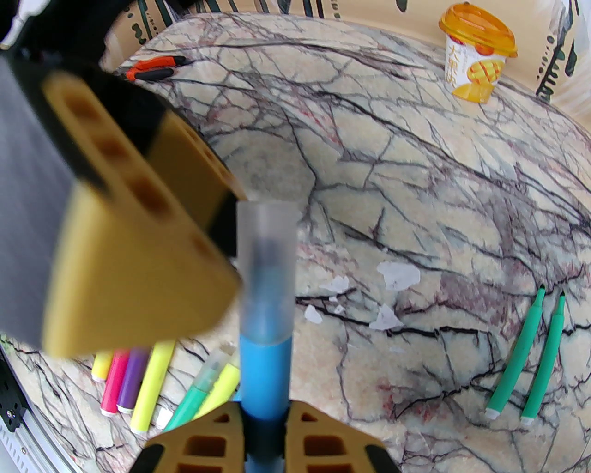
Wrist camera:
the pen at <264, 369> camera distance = 7.6 cm
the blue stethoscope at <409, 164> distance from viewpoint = no blue stethoscope visible
